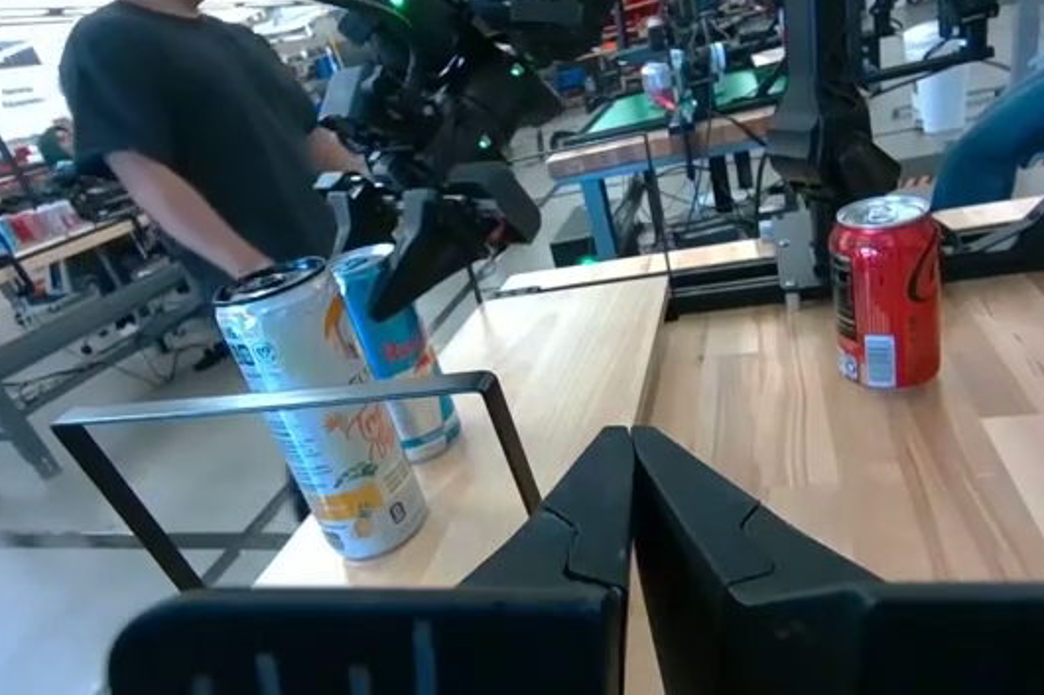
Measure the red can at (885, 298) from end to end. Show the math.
True size ≈ 12.6 cm
Opposite edges: (885, 195), (885, 386)
Size in the image = 386 - 195 = 191 px
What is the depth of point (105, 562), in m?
1.997
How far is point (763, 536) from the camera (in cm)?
6.7
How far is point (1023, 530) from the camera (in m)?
0.314
